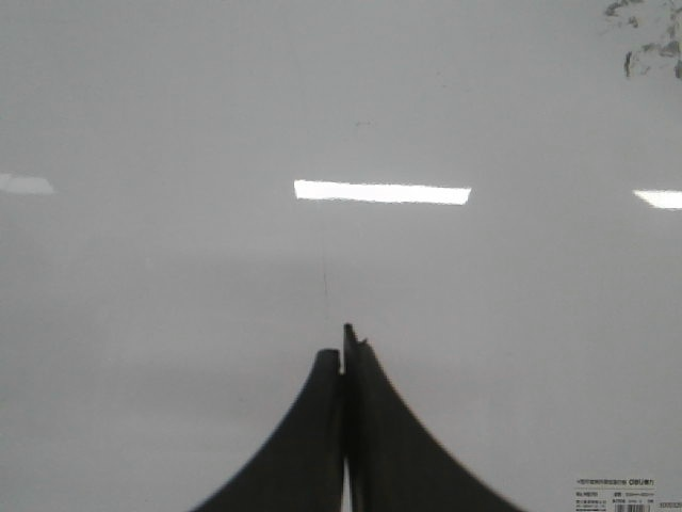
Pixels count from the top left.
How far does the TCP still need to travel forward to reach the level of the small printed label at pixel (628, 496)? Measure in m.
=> 0.153
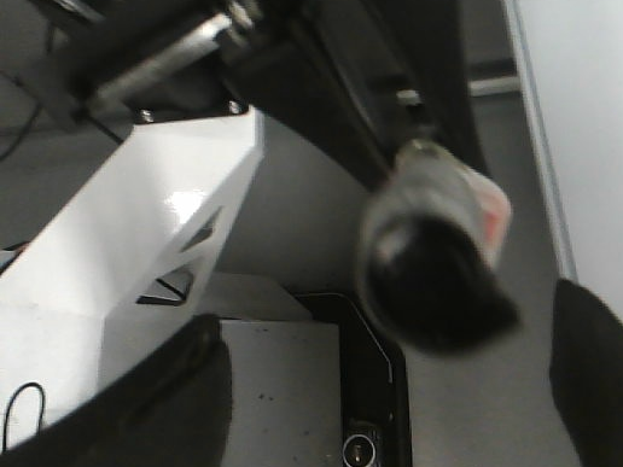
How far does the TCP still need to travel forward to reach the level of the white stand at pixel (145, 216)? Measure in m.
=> 0.360
